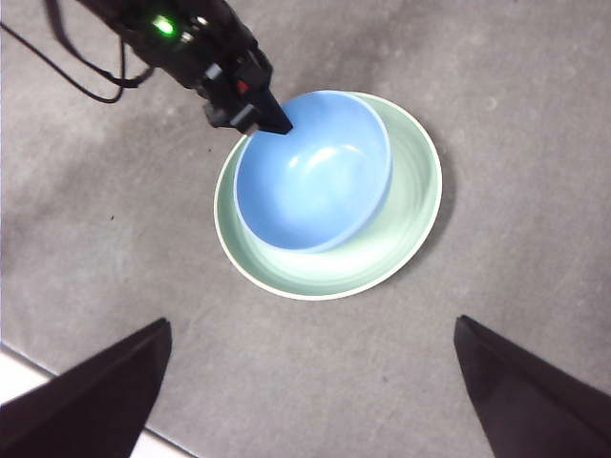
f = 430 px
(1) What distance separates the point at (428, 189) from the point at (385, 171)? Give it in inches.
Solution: 1.7 in
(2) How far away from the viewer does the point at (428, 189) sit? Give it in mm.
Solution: 355 mm
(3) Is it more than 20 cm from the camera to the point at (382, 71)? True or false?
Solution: true
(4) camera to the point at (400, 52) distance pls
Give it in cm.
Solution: 44.1 cm
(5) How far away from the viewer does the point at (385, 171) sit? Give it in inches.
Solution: 13.4 in
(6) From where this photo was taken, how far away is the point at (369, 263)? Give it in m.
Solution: 0.352 m
